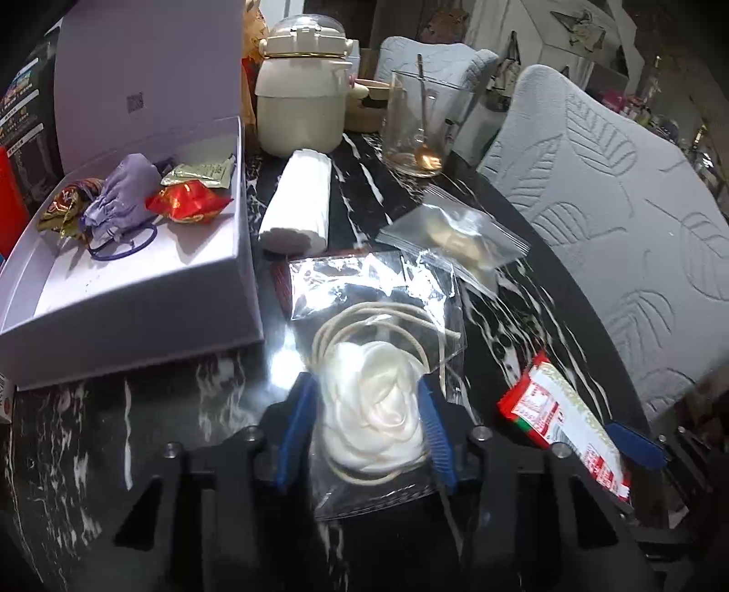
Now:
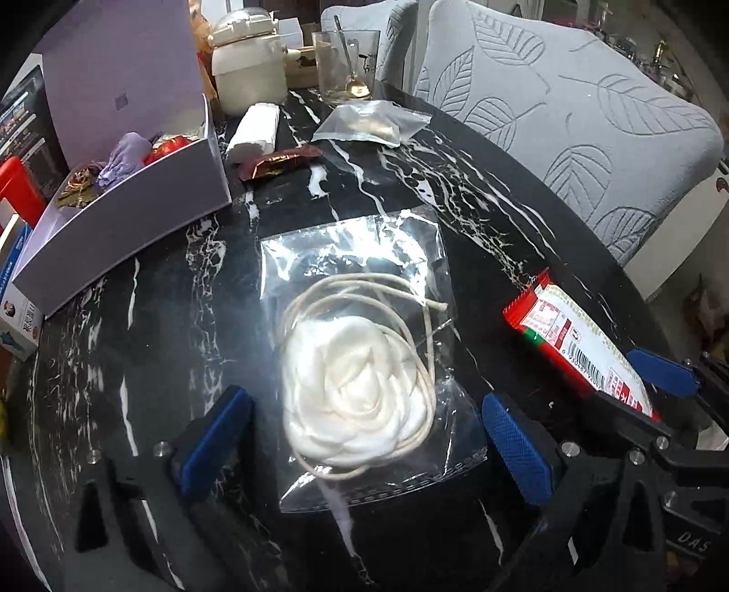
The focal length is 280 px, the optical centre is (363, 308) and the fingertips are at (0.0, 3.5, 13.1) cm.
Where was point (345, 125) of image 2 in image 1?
[426, 231]
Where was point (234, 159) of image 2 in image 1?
[269, 246]
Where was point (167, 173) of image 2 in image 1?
[185, 290]
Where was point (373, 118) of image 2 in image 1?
[473, 245]
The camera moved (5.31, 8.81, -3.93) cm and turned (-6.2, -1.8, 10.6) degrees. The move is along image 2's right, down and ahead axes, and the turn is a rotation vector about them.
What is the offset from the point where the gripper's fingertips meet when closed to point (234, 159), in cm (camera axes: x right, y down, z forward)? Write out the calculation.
Match in image 1: (269, 246)
Lens distortion: too large to triangulate
Depth by eye ~ 20.8 cm
Right of the camera ~ -11.7 cm
Down from the camera ~ -13.5 cm
From the fingertips = (right, down, depth) - fingertips = (-11.7, -13.5, 20.8) - (0.0, 3.5, 13.1) = (-11.7, -17.0, 7.7) cm
Between the fingers? no
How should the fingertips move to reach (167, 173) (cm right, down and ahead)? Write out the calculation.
Match in image 1: (185, 290)
Lens distortion: too large to triangulate
Depth by eye ~ 13.5 cm
Right of the camera ~ -12.9 cm
Down from the camera ~ -8.9 cm
From the fingertips = (right, down, depth) - fingertips = (-12.9, -8.9, 13.5) - (0.0, 3.5, 13.1) = (-12.9, -12.4, 0.4) cm
Between the fingers? no
